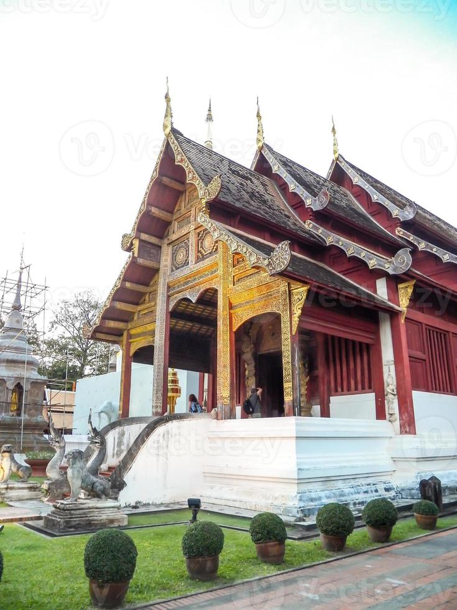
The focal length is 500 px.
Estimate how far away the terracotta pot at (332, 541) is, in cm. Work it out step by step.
Edges: (320, 537), (346, 540)
Real size ≈ 28.0 cm
Size in the image = sqrt((346 - 320)^2 + (540 - 537)^2) = 26 px
Distance = focal length * real size / size in the image = 500 * 28.0 / 26 = 538.5 cm
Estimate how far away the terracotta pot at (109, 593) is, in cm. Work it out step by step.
Edges: (88, 589), (128, 589)
Real size ≈ 28.0 cm
Size in the image = 128 - 88 = 40 px
Distance = focal length * real size / size in the image = 500 * 28.0 / 40 = 350.0 cm
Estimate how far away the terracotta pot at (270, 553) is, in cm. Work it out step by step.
Edges: (256, 553), (285, 553)
Real size ≈ 27.1 cm
Size in the image = 285 - 256 = 29 px
Distance = focal length * real size / size in the image = 500 * 27.1 / 29 = 467.2 cm
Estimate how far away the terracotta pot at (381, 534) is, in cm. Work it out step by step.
Edges: (367, 530), (392, 530)
Real size ≈ 28.5 cm
Size in the image = 392 - 367 = 25 px
Distance = focal length * real size / size in the image = 500 * 28.5 / 25 = 570.0 cm
